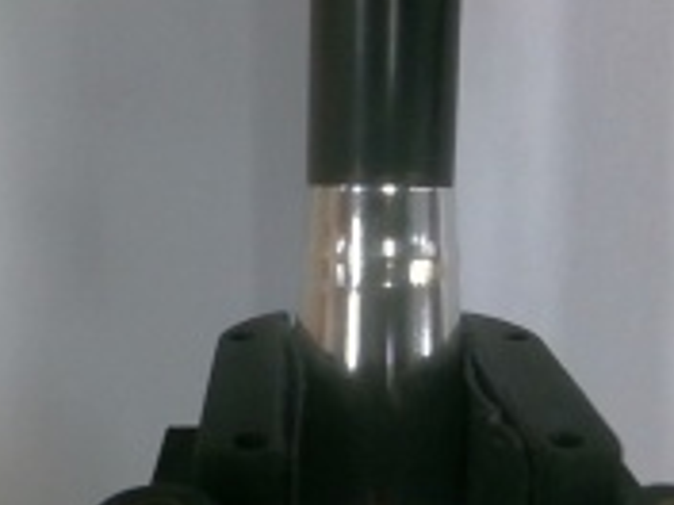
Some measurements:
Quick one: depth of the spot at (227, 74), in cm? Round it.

16 centimetres

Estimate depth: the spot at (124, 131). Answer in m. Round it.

0.17 metres

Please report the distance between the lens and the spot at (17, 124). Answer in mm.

168 millimetres

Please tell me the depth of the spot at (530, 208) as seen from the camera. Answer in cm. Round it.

16 centimetres

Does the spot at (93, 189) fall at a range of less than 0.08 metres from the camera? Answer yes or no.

no

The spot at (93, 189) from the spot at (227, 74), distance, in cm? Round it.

3 centimetres

